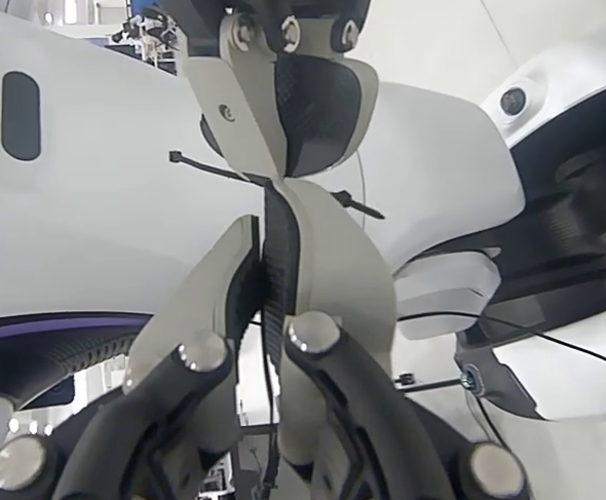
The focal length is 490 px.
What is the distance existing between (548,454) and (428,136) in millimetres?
1078

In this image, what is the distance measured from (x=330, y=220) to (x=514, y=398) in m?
0.92

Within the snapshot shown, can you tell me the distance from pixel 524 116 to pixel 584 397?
453mm

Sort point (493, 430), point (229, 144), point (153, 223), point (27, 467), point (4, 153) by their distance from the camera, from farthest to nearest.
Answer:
point (493, 430), point (153, 223), point (4, 153), point (229, 144), point (27, 467)

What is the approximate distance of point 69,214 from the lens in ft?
0.93

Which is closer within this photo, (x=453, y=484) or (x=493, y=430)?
(x=453, y=484)

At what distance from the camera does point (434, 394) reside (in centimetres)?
159.4

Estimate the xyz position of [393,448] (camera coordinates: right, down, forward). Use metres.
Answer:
(0.013, 0.027, 0.071)

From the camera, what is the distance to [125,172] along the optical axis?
31.5 cm

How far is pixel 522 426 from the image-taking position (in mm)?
1307

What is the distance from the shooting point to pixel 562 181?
874mm

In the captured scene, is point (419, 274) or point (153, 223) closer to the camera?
point (153, 223)

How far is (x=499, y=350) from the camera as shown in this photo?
2.999ft

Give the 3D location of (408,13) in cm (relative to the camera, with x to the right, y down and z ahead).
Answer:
(36.7, -78.6, 163.2)

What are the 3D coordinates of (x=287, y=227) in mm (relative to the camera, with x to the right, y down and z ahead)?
(-2, -5, 110)

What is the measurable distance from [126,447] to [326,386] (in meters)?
0.03

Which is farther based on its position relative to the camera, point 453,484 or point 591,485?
point 591,485

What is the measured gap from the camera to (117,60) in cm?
36.5

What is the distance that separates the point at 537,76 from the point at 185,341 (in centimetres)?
89.0

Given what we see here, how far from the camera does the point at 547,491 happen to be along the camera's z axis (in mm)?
1255

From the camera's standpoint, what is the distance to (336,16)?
143 mm

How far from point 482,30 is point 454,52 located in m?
0.12

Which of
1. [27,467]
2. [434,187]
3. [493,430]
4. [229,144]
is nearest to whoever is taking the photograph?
[27,467]
